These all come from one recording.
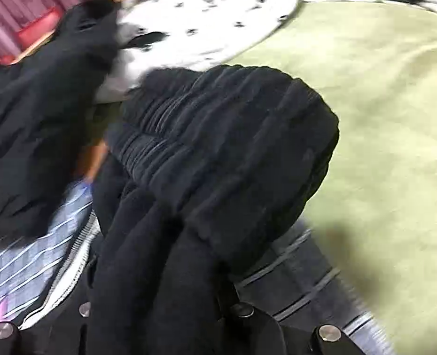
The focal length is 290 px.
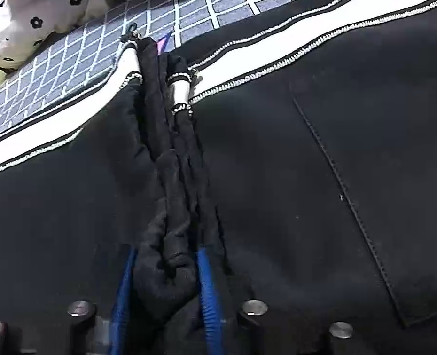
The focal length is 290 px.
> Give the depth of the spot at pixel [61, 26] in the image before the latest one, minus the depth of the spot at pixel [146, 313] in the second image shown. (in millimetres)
550
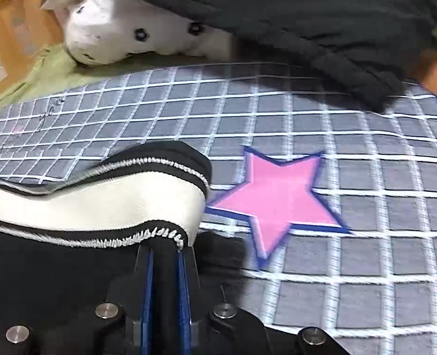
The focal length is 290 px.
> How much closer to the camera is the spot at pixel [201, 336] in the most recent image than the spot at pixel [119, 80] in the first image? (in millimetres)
464
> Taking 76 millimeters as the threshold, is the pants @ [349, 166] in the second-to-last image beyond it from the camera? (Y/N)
Y
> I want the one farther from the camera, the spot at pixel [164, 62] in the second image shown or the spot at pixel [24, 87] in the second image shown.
spot at pixel [24, 87] in the second image shown
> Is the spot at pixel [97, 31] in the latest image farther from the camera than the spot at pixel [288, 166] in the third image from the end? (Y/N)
Y
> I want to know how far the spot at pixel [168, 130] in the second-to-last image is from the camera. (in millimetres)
172
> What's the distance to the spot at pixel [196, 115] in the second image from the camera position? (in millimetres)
192
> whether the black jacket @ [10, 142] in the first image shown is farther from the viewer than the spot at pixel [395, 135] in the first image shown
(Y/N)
Y
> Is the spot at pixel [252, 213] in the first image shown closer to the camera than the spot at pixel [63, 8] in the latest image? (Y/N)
Y
